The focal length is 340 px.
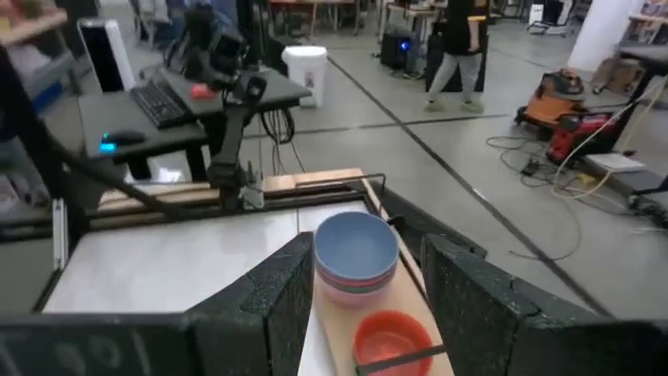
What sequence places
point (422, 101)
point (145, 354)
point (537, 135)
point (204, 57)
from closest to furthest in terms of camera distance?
point (145, 354) → point (204, 57) → point (537, 135) → point (422, 101)

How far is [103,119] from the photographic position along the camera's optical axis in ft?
4.102

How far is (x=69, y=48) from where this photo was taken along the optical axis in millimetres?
2790

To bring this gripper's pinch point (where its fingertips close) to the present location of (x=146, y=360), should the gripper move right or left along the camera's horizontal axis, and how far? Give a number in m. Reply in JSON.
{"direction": "left", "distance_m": 0.031}

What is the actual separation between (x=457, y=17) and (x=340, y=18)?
2.933 metres

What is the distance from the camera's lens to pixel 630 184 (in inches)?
110.51

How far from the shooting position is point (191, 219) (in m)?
0.903

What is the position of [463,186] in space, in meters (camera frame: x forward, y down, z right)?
(2.817, -0.029, 1.055)

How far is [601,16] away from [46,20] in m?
6.253

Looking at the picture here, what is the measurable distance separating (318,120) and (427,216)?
2.607 m

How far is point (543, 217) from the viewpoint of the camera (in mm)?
2523

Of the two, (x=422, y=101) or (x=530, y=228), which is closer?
(x=530, y=228)

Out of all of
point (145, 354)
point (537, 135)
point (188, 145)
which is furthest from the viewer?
point (537, 135)

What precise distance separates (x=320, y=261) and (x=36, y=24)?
2949 mm

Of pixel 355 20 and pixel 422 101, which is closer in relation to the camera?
pixel 422 101

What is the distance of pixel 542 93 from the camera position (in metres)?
3.739

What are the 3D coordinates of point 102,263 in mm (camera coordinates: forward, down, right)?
(762, 168, -535)

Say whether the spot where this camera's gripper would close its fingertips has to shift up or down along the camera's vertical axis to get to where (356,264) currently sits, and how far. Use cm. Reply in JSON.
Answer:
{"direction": "down", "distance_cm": 11.7}

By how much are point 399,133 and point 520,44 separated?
4186 millimetres

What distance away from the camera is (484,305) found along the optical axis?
67 millimetres

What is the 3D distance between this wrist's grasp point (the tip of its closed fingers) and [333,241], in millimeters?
545

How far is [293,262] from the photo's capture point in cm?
8.2

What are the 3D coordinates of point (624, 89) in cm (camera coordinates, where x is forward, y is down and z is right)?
(462.5, -139.2, 397.4)

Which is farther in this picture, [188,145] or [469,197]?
[469,197]

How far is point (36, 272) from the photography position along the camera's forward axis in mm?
740

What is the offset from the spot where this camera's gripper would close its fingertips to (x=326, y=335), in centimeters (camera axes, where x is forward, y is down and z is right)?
(53.5, 26.0, -3.2)

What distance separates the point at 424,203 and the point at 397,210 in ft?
4.112
